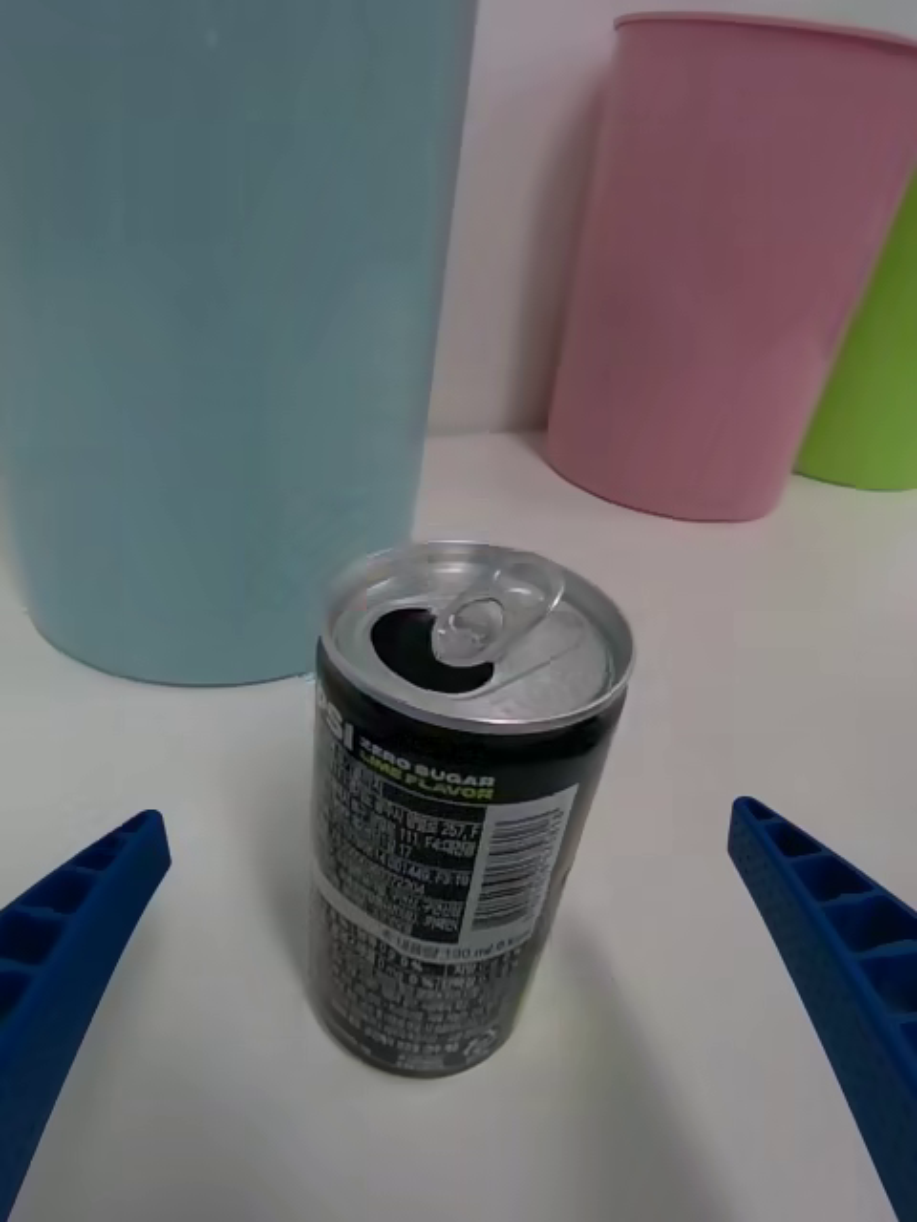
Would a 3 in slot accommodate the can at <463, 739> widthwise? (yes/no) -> yes
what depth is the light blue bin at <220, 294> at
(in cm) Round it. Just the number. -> 19
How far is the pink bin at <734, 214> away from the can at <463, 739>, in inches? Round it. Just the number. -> 13
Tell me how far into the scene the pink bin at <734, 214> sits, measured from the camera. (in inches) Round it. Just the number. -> 13
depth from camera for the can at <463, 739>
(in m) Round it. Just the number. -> 0.11
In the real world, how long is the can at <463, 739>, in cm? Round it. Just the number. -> 11
